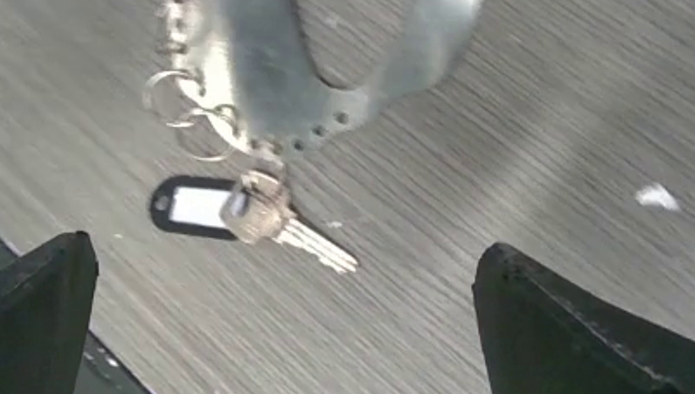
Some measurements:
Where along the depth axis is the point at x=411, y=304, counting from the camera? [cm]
26.4 centimetres.
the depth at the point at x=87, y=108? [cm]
It's roughly 30.4 centimetres from the lens.
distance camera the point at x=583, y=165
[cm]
The camera is 23.3 centimetres from the point at x=583, y=165.
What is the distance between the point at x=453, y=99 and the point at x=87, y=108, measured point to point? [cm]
It comes to 15.4 centimetres.
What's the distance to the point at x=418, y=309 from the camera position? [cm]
The depth is 26.3 centimetres.
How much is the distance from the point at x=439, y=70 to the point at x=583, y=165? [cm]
Straight line: 5.4 centimetres.
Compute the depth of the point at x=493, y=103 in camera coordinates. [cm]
The camera is 24.0 centimetres from the point at x=493, y=103.
